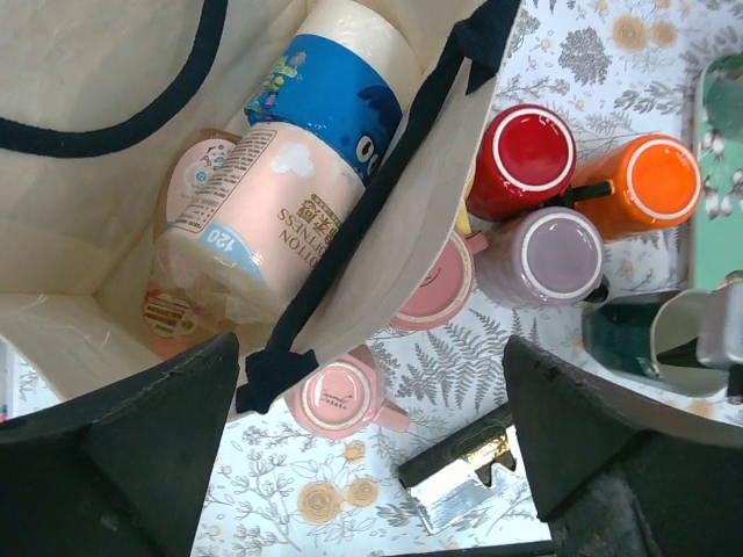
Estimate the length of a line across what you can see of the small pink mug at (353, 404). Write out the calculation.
Physical size ≈ 5.9 cm
Opposite edges: (309, 430), (383, 387)
Size in the image = √((383 − 309)² + (430 − 387)²) = 86 px
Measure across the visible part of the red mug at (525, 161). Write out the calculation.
Physical size ≈ 9.1 cm
Opposite edges: (514, 214), (538, 106)
Size in the image = √((538 − 514)² + (214 − 106)²) = 111 px
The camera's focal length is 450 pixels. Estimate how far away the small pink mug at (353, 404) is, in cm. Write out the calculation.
Depth = focal length × physical size ÷ size in the image = 450 × 5.9 ÷ 86 = 30.9 cm
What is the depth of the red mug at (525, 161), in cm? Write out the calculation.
Depth = focal length × physical size ÷ size in the image = 450 × 9.1 ÷ 111 = 36.9 cm
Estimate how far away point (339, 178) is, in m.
0.309
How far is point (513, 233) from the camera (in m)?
0.370
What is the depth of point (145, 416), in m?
0.089
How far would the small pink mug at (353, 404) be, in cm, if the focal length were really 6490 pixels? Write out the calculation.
Depth = focal length × physical size ÷ size in the image = 6490 × 5.9 ÷ 86 = 445.2 cm
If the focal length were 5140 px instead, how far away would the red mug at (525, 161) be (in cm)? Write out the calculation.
Depth = focal length × physical size ÷ size in the image = 5140 × 9.1 ÷ 111 = 421.4 cm
